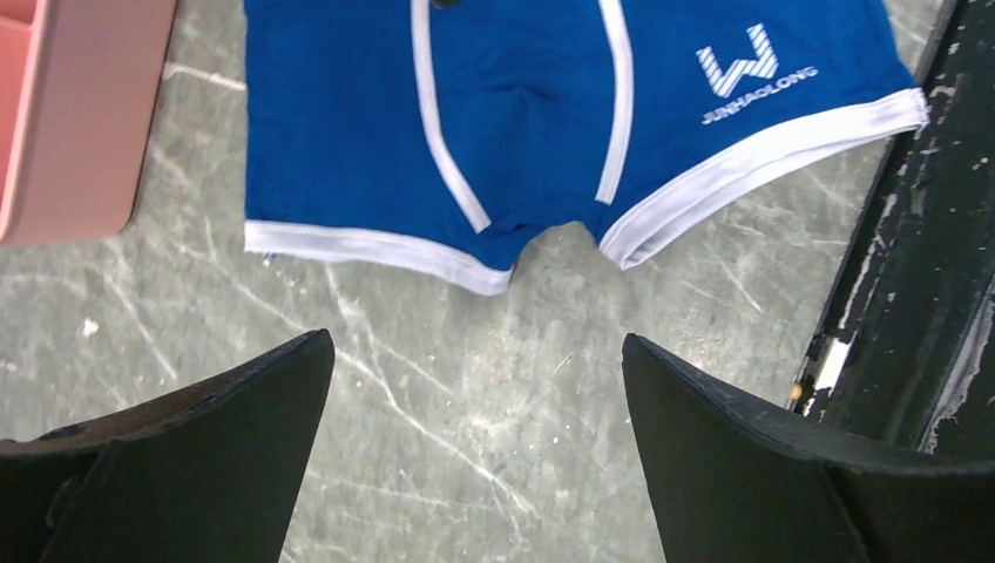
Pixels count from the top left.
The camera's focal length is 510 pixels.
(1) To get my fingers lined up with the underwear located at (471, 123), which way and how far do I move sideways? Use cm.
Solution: Roughly 1.0 cm to the left.
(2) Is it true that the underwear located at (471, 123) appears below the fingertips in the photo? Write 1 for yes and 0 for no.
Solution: 0.
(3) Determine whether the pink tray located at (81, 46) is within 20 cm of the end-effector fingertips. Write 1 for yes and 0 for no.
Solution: 0
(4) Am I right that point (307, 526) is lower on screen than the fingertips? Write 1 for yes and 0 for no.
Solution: 1.
